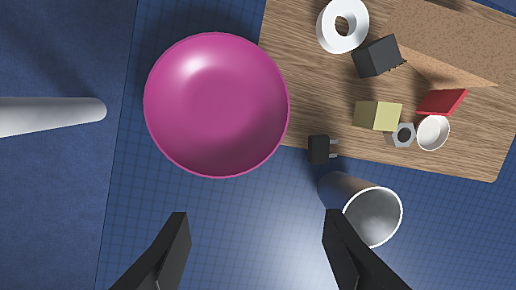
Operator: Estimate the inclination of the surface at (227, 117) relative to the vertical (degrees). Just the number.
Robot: 90
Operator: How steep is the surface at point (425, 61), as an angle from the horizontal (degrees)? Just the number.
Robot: 90
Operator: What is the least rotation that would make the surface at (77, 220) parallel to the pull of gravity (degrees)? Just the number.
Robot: 90
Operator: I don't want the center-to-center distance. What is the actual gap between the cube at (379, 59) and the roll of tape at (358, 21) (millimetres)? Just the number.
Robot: 6
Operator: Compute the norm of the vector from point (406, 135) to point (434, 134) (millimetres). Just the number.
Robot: 63
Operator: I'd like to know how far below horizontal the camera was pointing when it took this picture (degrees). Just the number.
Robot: 75
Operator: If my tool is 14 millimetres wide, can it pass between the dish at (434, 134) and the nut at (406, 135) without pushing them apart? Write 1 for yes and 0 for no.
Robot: 0
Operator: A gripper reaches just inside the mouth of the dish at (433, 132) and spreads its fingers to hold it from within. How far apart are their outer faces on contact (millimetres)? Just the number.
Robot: 59
